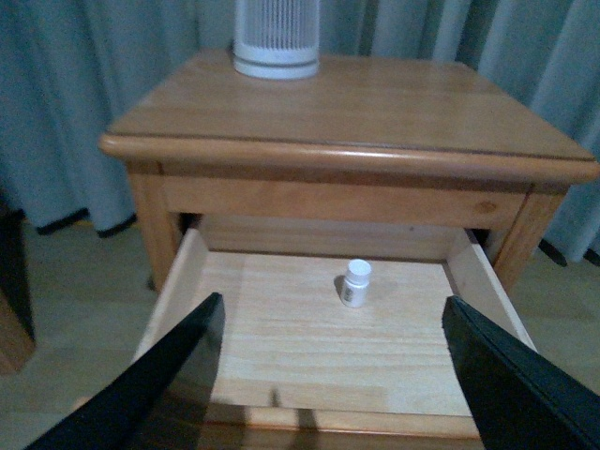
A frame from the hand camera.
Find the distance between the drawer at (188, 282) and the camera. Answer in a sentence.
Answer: The drawer at (188, 282) has a depth from the camera of 0.416 meters.
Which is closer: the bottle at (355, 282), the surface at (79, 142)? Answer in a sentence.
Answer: In the comparison between the bottle at (355, 282) and the surface at (79, 142), the closer to the camera is the bottle at (355, 282).
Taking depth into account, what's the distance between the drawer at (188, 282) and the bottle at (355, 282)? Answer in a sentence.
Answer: Taking depth into account, the drawer at (188, 282) and the bottle at (355, 282) are 0.185 meters apart.
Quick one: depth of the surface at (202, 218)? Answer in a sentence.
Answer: Relative to the camera, the surface at (202, 218) sits at a depth of 0.462 meters.
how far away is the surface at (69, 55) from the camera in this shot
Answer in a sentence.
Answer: Looking through the camera, the surface at (69, 55) is about 0.739 meters away.
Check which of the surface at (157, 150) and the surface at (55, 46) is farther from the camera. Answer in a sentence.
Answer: Given the surface at (157, 150) and the surface at (55, 46), the farther one from the lens is the surface at (55, 46).
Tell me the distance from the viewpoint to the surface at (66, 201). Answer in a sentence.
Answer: The surface at (66, 201) lies at roughly 0.991 meters from the camera.
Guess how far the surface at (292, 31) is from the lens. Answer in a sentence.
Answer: The camera is separated from the surface at (292, 31) by 0.505 meters.
